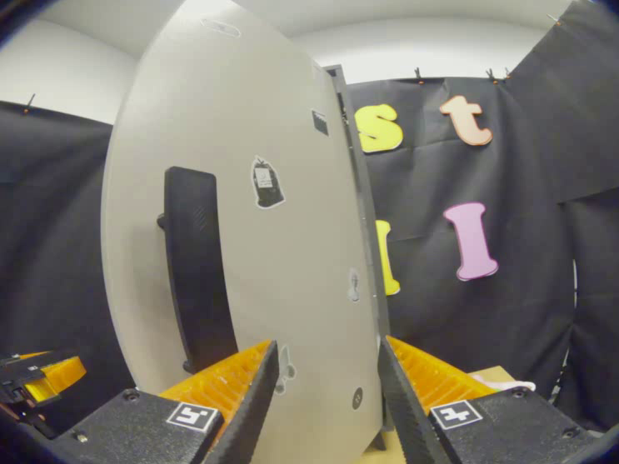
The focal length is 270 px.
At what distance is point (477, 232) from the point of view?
0.80 metres

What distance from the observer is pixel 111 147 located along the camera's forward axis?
0.420 ft

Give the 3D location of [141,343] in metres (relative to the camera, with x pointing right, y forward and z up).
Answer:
(-0.101, 0.123, -0.074)

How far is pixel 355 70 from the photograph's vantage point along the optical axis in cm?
105.1

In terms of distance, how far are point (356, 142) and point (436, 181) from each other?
0.59 meters

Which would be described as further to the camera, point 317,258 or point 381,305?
point 381,305

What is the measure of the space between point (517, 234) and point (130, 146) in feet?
3.42

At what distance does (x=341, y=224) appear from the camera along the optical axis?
1.227ft

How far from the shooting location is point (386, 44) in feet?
3.33

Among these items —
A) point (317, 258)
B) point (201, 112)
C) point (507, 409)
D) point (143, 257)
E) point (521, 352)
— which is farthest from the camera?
point (521, 352)

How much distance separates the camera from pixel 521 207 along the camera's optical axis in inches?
29.09

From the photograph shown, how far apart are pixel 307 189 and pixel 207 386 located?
0.26m

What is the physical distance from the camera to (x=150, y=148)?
153 mm

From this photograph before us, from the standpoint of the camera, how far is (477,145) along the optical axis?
82.7 cm

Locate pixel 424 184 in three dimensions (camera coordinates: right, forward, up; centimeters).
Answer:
(41.8, 89.9, 19.9)

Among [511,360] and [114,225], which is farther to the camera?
[511,360]

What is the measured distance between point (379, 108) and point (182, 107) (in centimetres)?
99.1

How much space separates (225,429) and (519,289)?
101.8 cm

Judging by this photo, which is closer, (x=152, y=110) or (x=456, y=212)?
(x=152, y=110)

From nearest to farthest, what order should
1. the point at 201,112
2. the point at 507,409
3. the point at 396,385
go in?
1. the point at 507,409
2. the point at 396,385
3. the point at 201,112

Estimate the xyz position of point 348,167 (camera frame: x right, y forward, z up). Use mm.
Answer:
(64, 429, 123)

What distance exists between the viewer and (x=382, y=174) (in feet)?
3.06

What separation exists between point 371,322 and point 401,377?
34.3 centimetres
